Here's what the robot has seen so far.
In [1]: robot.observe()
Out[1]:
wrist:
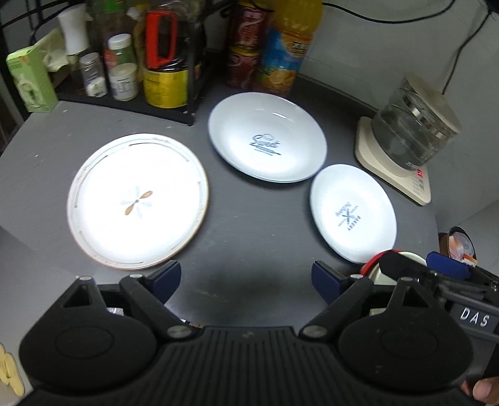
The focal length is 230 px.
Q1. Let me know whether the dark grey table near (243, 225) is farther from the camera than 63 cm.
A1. no

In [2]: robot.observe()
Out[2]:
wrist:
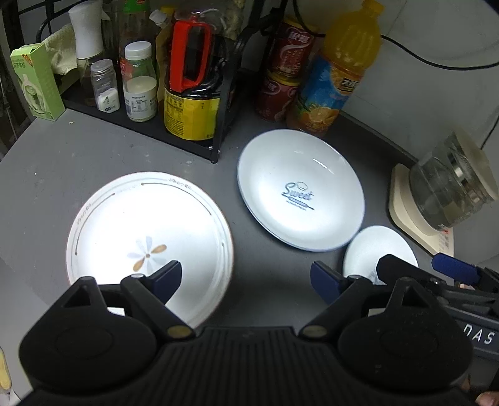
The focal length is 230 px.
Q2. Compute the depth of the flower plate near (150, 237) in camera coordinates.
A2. 26.8 cm

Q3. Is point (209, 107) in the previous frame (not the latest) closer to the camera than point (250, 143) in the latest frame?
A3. no

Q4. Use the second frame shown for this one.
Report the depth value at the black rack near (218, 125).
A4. 28.0 cm

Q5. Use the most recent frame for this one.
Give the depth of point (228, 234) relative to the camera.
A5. 26.6 cm

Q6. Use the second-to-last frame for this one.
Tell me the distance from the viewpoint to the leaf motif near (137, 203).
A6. 30.0 cm

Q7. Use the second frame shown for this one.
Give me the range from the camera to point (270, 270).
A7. 29.3 cm

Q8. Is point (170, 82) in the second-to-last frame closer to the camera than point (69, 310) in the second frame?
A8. no

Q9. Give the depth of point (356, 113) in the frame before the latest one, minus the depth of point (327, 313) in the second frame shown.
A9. 42.0 cm

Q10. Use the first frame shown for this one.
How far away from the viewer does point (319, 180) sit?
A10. 35.0 cm

